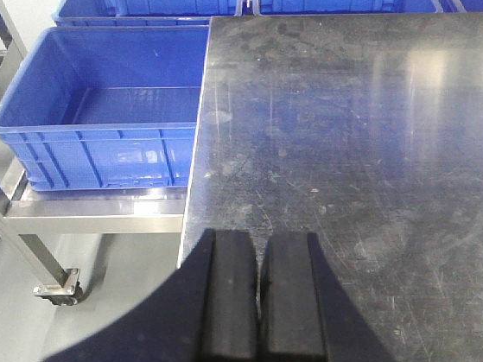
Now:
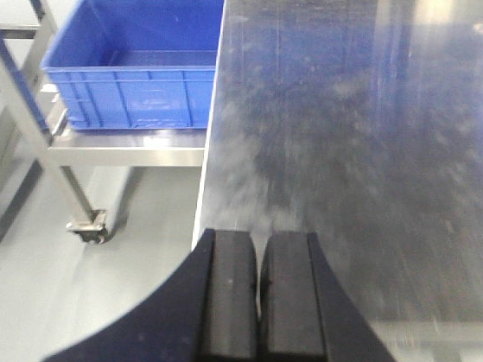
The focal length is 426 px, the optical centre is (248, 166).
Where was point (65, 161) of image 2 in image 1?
[25, 230]
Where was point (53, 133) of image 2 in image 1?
[10, 196]
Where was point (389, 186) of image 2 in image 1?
out of view
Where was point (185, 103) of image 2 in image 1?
[164, 160]
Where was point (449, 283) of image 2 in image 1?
out of view
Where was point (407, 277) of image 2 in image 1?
out of view
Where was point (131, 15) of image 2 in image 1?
[104, 49]
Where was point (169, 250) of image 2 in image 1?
hidden
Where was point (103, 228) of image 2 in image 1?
[75, 291]
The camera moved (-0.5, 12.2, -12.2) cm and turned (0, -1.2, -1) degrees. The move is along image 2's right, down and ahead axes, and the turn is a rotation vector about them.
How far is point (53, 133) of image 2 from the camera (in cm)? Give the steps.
In image 1: (10, 196)
Lens distortion: small
Corrected for the turn = (10, 196) rotated by (0, 1.2, 1) degrees = (21, 192)
Shift in y = 192 - 133 = 59 px
Pixels from centre = 192 - 166 = 26 px
Depth = (focal length * move down - pixels from centre * move ahead) / shift = (426 * 12.2 - 26 * (-12.2)) / 59 = (5197.2 - (-317.2)) / 59 = 5514.4 / 59 = 93.5 cm
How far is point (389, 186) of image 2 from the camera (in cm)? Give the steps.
In image 1: out of view, so can't triangulate
Depth ~ 31.6 cm
